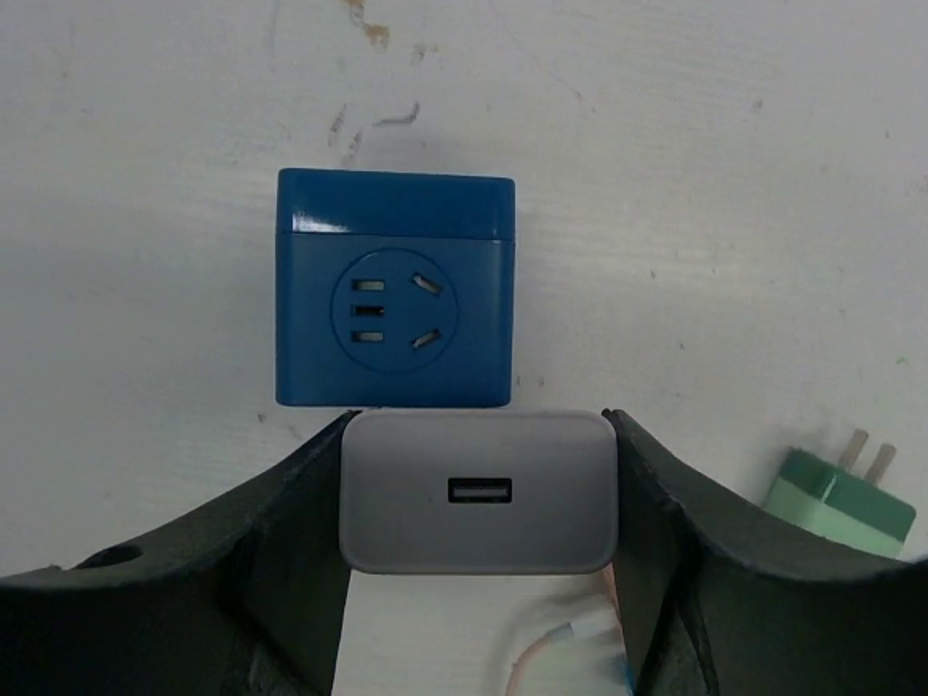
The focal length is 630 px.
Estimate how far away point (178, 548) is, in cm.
7.5
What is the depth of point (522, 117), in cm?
21.2
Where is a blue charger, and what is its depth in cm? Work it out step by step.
Position in the image: (396, 263)
Edge pixels: (278, 286), (513, 294)
Apparent size = √((513 − 278)² + (294 − 286)²) = 235 px
Actual size ≈ 5.6 cm
Depth = focal length × actual size / apparent size = 630 × 5.6 / 235 = 15.0 cm
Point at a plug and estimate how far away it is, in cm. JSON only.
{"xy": [816, 495], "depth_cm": 21.0}
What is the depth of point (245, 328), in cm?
20.5
